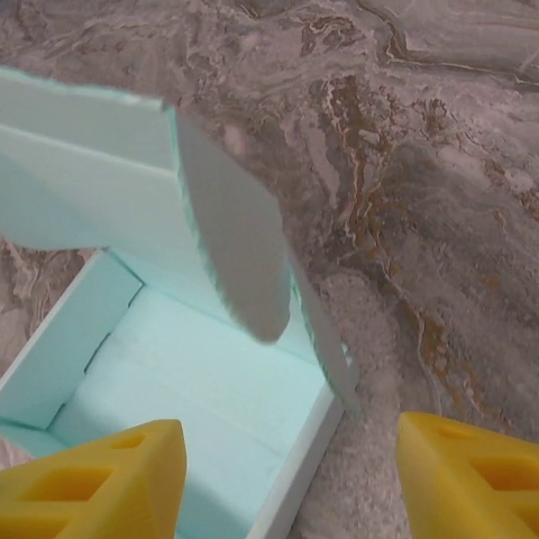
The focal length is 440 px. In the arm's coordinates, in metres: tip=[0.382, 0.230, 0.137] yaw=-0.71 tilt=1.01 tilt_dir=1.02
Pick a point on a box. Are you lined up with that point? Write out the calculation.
Box: at (203, 382)
Where the gripper would land if lowered vertically: (355, 486)
Offset right in the image ≈ -0.075 m
Offset up in the image ≈ 0.053 m
Image right, in the arm's axes = (cos(yaw), sin(yaw)) = (cos(-0.71), sin(-0.71)) = (0.758, -0.652)
Image up, in the arm's axes = (-sin(yaw), cos(yaw)) = (0.652, 0.758)
Move = offset right * image right + offset up * image up = -0.075 * (0.758, -0.652) + 0.053 * (0.652, 0.758) = (-0.022, 0.089) m
Goal = tip + move = (0.382, 0.230) + (-0.022, 0.089) = (0.360, 0.319) m
Distance to move = sqrt((-0.022)^2 + 0.089^2) = 0.092 m
Lined up (within 0.02 m)? 0.092 >= 0.02, so no
